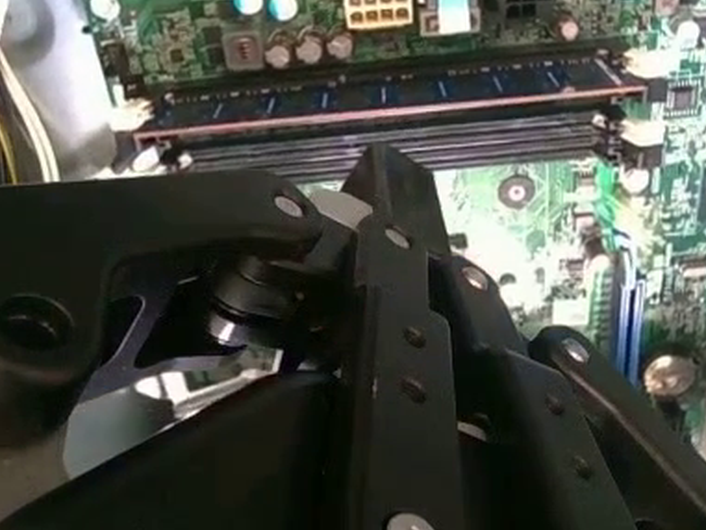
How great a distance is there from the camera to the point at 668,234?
0.818 ft

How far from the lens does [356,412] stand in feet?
0.252

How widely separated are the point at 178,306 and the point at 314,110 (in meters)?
0.099

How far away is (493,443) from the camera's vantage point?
0.299 feet

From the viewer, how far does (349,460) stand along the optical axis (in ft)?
0.233

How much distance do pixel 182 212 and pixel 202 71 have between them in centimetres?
13.4

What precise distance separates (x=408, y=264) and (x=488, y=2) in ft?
0.401

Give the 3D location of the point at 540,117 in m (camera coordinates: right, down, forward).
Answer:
(0.057, -0.045, 0.221)

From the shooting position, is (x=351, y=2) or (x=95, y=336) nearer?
(x=95, y=336)

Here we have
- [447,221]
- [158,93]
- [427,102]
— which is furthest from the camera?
[447,221]

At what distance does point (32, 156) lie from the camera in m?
0.237

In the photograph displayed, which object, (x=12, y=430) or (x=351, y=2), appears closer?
(x=12, y=430)

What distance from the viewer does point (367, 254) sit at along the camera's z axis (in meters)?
0.112

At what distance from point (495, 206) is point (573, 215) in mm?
27

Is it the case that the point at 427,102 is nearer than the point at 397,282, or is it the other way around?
the point at 397,282

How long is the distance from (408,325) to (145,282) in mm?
33

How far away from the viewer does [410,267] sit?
113mm

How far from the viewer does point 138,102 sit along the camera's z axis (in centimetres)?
21.1

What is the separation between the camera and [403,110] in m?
0.189

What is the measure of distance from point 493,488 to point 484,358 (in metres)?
0.021

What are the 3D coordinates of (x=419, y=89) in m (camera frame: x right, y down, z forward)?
(0.018, -0.048, 0.197)

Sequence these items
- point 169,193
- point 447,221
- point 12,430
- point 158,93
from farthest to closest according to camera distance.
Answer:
point 447,221 > point 158,93 > point 169,193 > point 12,430

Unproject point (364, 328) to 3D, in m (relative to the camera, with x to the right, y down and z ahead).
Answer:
(0.001, 0.008, 0.091)
